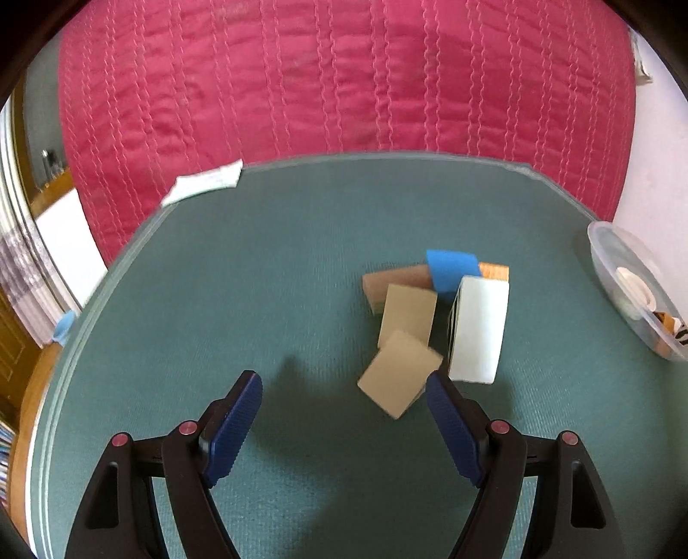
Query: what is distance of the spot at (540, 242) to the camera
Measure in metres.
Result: 0.232 m.
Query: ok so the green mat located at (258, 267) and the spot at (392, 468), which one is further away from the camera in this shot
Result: The green mat located at (258, 267).
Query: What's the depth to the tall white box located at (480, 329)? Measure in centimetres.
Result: 13.2 cm.
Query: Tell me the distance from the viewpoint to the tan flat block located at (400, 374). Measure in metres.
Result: 0.126 m.
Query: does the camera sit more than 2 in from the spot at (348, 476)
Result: Yes.
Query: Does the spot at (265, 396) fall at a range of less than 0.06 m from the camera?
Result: No.
